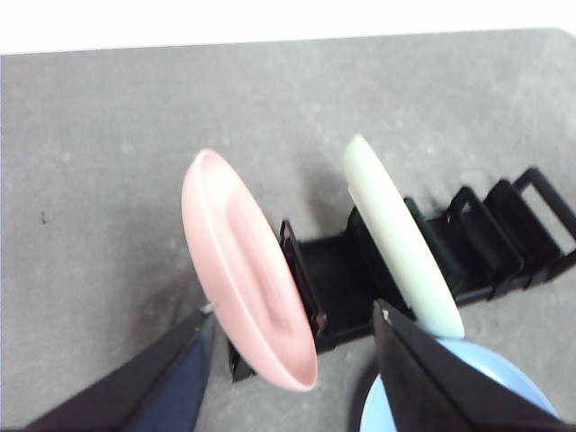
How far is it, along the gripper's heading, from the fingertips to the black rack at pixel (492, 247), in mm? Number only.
314
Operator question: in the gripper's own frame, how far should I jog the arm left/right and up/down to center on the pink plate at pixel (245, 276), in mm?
left by 46, then down by 109
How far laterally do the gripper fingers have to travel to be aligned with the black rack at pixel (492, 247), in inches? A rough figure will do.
right by 9
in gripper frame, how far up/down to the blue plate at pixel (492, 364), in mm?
down by 204
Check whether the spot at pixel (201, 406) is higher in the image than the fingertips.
no
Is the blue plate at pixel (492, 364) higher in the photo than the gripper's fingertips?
no
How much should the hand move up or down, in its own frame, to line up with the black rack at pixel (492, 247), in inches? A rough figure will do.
down by 5
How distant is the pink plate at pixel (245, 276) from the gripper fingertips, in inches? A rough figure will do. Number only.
10
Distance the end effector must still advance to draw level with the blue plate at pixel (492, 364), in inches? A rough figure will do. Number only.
9
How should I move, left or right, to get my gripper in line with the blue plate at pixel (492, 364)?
right
